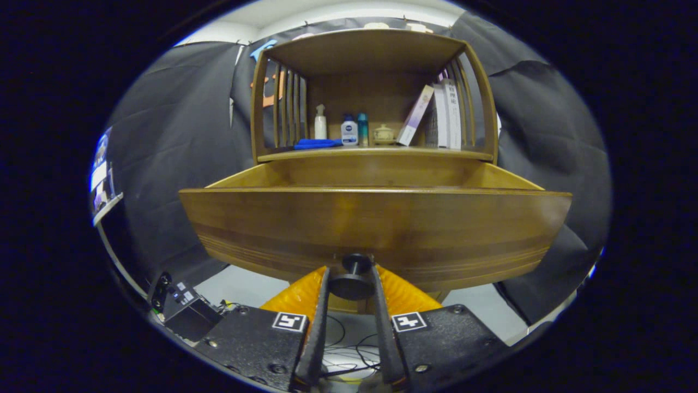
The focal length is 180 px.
**Question:** Checking: how far is the wooden cabinet at (376, 93) from my camera right now, in centimetres?
**Answer:** around 55.6 cm

**Question:** For this image, is the blue cloth at (317, 143) less than 22 cm away from the camera?
**Answer:** no

**Question:** Taking depth into account, what's the distance between the dark round knob at (351, 281) and the blue cloth at (317, 143), in centimetres?
**Answer:** around 50.5 cm

